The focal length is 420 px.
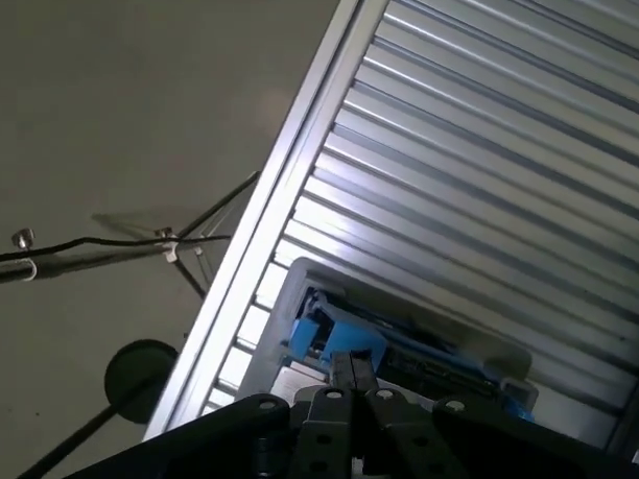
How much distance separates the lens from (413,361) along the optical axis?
0.20 meters

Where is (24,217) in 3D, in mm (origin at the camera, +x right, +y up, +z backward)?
(-862, 64, -1190)

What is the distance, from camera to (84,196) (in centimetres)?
118.3

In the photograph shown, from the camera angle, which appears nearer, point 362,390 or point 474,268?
point 362,390

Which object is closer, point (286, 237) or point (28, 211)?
point (286, 237)

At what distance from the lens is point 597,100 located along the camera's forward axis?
352mm

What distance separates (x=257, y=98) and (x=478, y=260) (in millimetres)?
961

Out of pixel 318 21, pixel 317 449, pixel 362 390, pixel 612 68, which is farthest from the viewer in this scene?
pixel 318 21

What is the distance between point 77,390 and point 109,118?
800 mm

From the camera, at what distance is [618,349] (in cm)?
35.5

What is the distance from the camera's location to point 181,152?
3.839 ft

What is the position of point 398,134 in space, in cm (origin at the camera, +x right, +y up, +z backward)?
(6.8, 9.1, -35.7)

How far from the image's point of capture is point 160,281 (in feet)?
3.86

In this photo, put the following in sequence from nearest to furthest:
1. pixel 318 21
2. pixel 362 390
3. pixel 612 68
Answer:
pixel 362 390
pixel 612 68
pixel 318 21

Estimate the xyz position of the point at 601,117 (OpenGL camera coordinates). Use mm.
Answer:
(242, 105, -353)

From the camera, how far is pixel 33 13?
1212 millimetres

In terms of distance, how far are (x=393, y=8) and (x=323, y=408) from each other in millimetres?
355

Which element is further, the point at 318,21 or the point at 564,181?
the point at 318,21

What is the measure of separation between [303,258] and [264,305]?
52 mm

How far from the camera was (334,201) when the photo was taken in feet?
1.17

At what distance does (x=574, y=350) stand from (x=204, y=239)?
971 mm

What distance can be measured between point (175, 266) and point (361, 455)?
1.13m

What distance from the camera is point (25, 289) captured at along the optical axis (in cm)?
119.0
